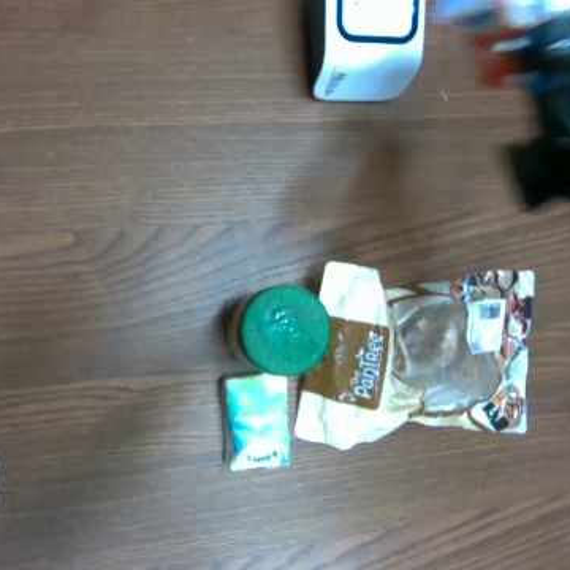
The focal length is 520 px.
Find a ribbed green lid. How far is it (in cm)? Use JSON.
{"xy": [284, 322], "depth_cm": 37.0}
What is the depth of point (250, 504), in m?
0.44
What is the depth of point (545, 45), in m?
0.25
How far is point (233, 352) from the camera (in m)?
0.44
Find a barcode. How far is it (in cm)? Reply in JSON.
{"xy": [491, 307], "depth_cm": 47.7}
